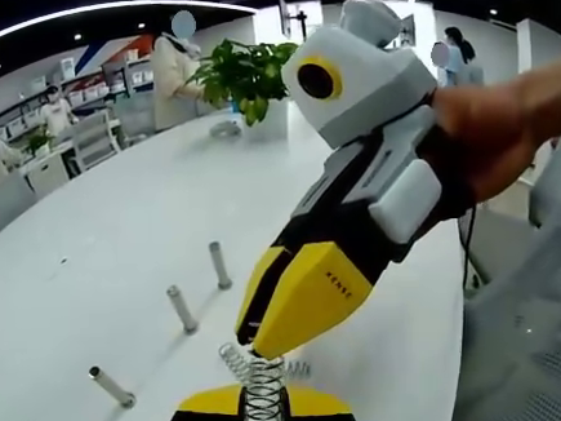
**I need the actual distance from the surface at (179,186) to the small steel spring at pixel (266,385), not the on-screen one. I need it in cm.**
53.7 centimeters

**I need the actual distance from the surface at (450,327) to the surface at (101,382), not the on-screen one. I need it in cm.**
32.8 centimeters

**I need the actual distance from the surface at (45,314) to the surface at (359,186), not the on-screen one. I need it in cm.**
43.0 centimeters

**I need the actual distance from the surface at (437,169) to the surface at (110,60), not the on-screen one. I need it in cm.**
641.8 centimeters

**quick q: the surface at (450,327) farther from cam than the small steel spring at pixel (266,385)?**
yes

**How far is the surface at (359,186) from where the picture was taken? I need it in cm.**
11.2 centimeters

